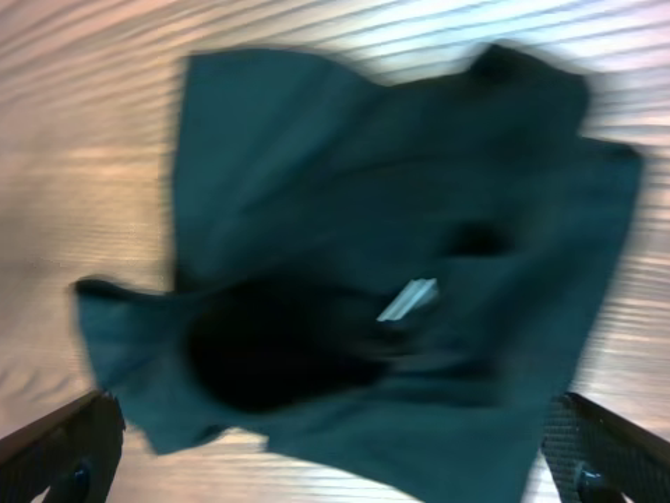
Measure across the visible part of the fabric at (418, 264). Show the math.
Actual size ≈ 23.0 cm
Edges: (175, 221), (602, 298)
Apparent size = sqrt((602 - 175)^2 + (298 - 221)^2) = 434 px
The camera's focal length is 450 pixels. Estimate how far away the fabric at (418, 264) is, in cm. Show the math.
Distance = focal length * actual size / apparent size = 450 * 23.0 / 434 = 23.8 cm
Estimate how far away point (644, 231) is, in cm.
21.8
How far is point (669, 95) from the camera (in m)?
0.199
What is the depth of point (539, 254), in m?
0.213
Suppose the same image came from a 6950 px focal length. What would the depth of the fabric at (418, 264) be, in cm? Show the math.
Distance = focal length * actual size / apparent size = 6950 * 23.0 / 434 = 368.3 cm
